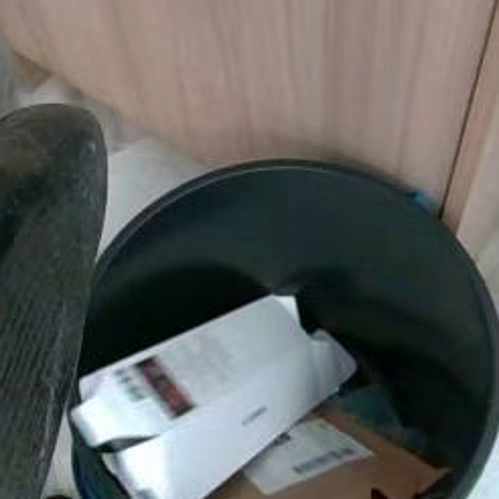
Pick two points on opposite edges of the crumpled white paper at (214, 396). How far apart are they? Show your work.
True size: about 11.3 cm
Endpoints: (169, 339), (260, 453)
Size in the image = sqrt((260 - 169)^2 + (453 - 339)^2) = 146 px
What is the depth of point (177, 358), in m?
0.606
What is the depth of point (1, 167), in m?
0.072
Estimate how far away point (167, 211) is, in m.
0.603
